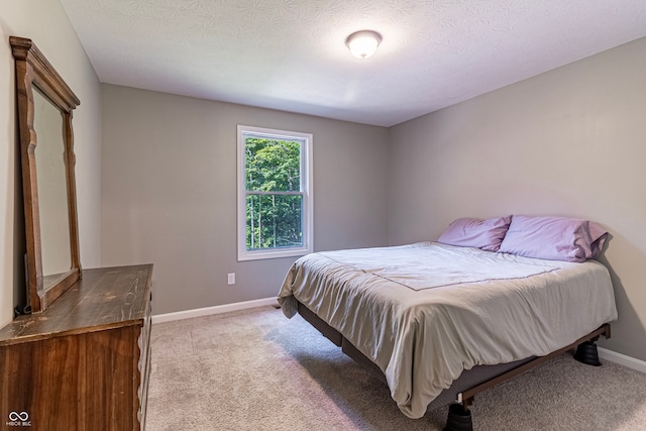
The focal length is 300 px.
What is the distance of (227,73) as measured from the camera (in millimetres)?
2602

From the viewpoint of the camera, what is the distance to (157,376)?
6.72 ft

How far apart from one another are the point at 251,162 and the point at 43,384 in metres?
2.86

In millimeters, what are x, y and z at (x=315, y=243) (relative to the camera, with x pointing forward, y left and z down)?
(3881, 99, 371)

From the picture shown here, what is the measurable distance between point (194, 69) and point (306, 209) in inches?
77.5

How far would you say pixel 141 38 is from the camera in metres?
2.08

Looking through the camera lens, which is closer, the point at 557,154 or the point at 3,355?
the point at 3,355

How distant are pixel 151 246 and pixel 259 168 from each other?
4.72 feet

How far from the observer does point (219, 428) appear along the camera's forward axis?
5.18ft

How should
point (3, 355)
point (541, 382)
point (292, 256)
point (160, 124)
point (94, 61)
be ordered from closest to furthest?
point (3, 355) → point (541, 382) → point (94, 61) → point (160, 124) → point (292, 256)

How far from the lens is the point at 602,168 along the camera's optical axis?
2303 mm

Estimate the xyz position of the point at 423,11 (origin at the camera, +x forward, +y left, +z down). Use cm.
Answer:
(180, -61, -124)

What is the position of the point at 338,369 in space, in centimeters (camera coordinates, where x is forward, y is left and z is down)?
(214, -11, 112)

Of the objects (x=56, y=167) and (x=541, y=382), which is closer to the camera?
(x=56, y=167)

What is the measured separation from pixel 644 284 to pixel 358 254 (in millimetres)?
2050

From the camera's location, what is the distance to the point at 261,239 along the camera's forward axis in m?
3.61

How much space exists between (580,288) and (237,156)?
3.24 meters

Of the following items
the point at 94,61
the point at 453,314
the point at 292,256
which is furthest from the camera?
the point at 292,256

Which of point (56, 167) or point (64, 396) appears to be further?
point (56, 167)

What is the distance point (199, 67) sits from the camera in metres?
2.49

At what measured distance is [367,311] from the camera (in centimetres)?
163

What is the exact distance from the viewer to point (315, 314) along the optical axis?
2.22 meters

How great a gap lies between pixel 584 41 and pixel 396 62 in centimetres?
133
